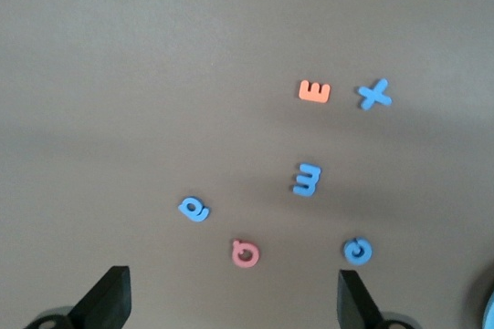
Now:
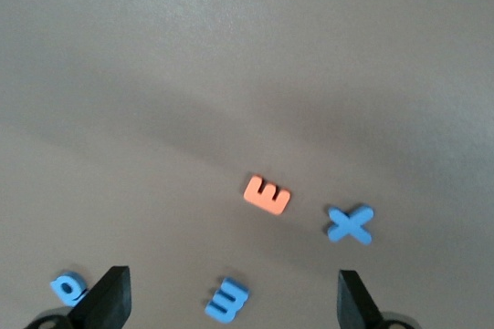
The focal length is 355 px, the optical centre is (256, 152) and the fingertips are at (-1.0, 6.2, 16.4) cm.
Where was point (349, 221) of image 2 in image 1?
[373, 91]
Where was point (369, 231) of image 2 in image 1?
[388, 96]
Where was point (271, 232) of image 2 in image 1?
[323, 118]
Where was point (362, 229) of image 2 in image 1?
[383, 95]
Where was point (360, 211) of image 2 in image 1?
[379, 83]
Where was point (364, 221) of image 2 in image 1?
[383, 89]
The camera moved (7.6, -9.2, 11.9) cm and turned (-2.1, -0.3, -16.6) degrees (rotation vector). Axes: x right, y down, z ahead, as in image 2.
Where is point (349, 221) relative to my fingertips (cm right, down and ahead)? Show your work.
Same point in image 1: (373, 91)
Lens distortion: small
With the camera's turn undone = (373, 91) rotated by (2.1, 0.3, 16.6) degrees = (390, 114)
Disparity in y = 114 - 221 = -107 px
Pixels from centre = 114 - 152 = -38 px
Depth = (focal length × move down - pixels from centre × move ahead) / disparity = (355 × (-9.2) - (-38) × 11.9) / (-107) = (-3266 - (-452.2)) / (-107) = -2813.8 / (-107) = 26.3 cm
Right of the camera = (x - centre x) × depth / focal length = (349 - 256) × 26.3 / 355 = 6.9 cm
Down from the camera = (y - centre y) × depth / focal length = (221 - 152) × 26.3 / 355 = 5.1 cm
Offset = (right, down, depth) - fingertips = (6.9, 5.1, 26.3) - (-1.0, 6.2, 16.4) = (7.9, -1.1, 9.9) cm
Would closing now pinch that exact spot? no
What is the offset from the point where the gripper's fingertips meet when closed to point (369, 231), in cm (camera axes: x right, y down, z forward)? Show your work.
Same point in image 1: (388, 96)
Lens distortion: small
With the camera's turn undone = (388, 96) rotated by (2.1, 0.3, 16.6) degrees = (403, 123)
Disparity in y = 123 - 231 = -108 px
Pixels from centre = 123 - 152 = -29 px
Depth = (focal length × move down - pixels from centre × move ahead) / disparity = (355 × (-9.2) - (-29) × 11.9) / (-108) = (-3266 - (-345.1)) / (-108) = -2920.9 / (-108) = 27.0 cm
Right of the camera = (x - centre x) × depth / focal length = (369 - 256) × 27.0 / 355 = 8.6 cm
Down from the camera = (y - centre y) × depth / focal length = (231 - 152) × 27.0 / 355 = 6.0 cm
Offset = (right, down, depth) - fingertips = (8.6, 6.0, 27.0) - (-1.0, 6.2, 16.4) = (9.6, -0.2, 10.6) cm
Would closing now pinch that exact spot? no
